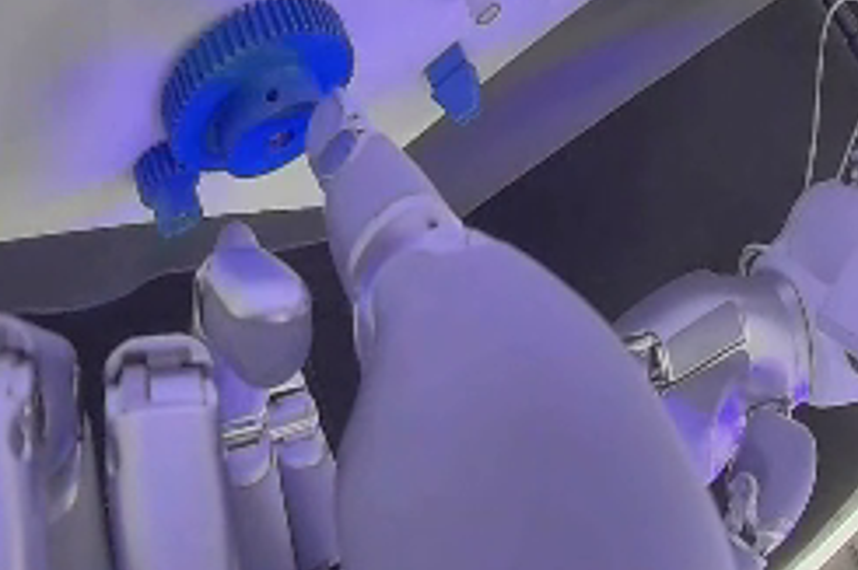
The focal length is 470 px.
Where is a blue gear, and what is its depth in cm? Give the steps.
Location: (239, 99)
Opposite edges: (181, 163), (332, 12)
Size in the image = √((332 − 181)² + (163 − 12)²) = 214 px
Physical size ≈ 5.6 cm
Depth = focal length × physical size ÷ size in the image = 470 × 5.6 ÷ 214 = 12.3 cm
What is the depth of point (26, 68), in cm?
8.4
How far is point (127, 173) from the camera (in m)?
0.143
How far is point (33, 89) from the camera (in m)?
0.090
